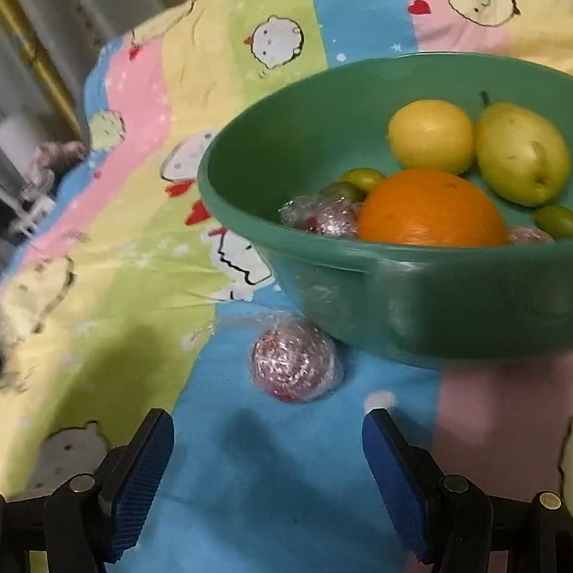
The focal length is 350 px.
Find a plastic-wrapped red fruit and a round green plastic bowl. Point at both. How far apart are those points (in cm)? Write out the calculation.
Plastic-wrapped red fruit: pixel (296, 364), depth ≈ 12.6 cm
Round green plastic bowl: pixel (400, 302), depth ≈ 6.8 cm
Difference across the image ≈ 2.5 cm
Depth difference = 12.6 - 6.8 = 5.8 cm
Straight-line distance = √(difference across the image² + depth difference²) = √(2.5² + 5.8²) = 6.3 cm
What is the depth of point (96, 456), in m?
0.166
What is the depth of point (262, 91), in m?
0.404
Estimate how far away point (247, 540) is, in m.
0.112
